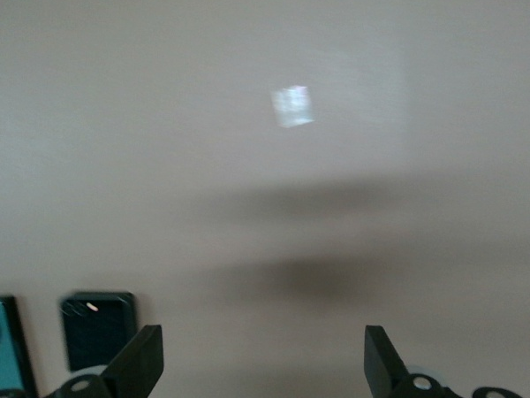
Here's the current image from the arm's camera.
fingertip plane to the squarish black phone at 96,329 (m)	0.16
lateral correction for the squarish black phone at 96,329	left
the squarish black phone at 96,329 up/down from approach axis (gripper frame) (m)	down by 0.08
